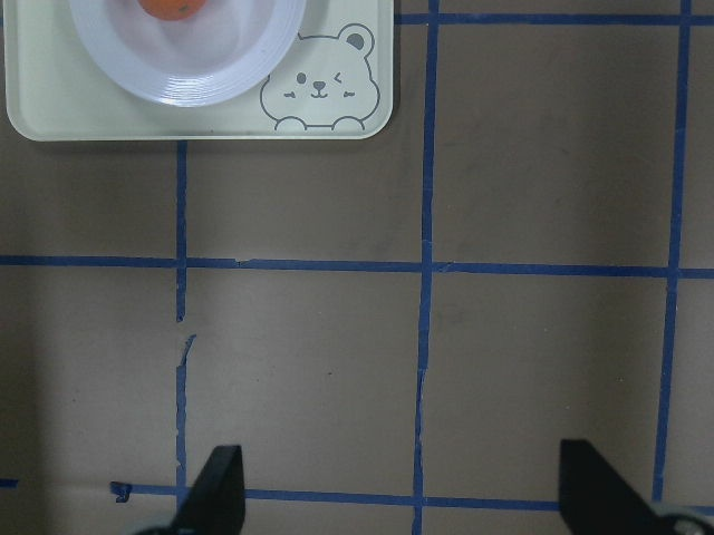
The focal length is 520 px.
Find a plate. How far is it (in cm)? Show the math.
Position in the image: (199, 60)
Opposite edges: (89, 53), (285, 53)
Size in the image = 285 − 89 = 196 px
Actual size ≈ 19.1 cm
Distance = focal length × actual size / size in the image = 520 × 19.1 / 196 = 50.7 cm
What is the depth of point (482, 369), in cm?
51.5
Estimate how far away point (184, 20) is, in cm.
50.1
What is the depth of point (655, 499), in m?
0.515
